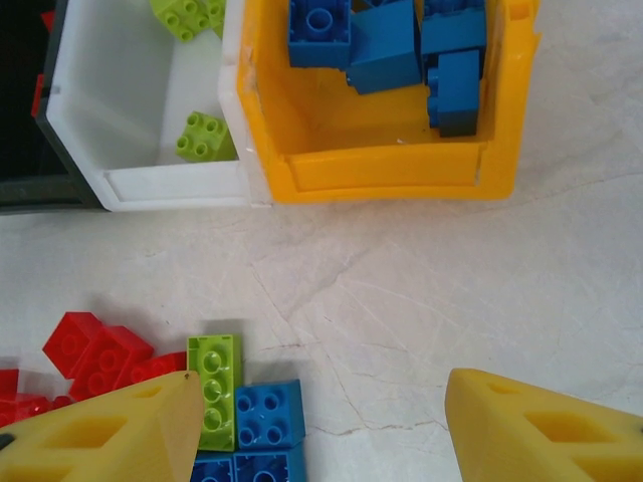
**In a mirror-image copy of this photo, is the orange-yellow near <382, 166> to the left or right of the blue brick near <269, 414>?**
left

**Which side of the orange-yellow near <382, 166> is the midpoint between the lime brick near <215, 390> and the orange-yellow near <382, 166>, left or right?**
left

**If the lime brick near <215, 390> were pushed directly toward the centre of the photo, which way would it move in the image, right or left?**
right

